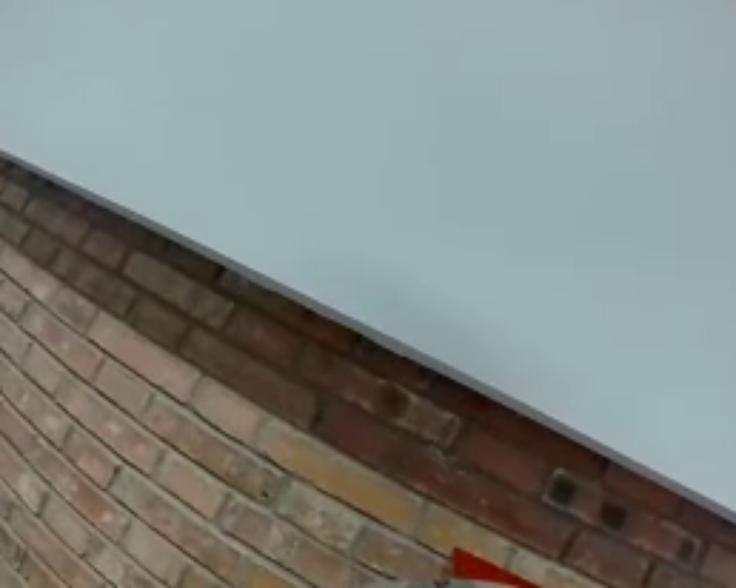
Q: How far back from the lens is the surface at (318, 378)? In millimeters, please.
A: 567 mm
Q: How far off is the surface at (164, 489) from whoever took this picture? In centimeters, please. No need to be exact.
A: 55 cm
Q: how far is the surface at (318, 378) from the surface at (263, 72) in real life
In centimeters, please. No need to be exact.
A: 42 cm
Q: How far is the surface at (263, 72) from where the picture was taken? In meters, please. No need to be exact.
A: 0.57 m
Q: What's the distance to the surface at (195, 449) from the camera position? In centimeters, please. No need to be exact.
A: 56 cm
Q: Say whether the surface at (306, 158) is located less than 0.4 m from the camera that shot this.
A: no
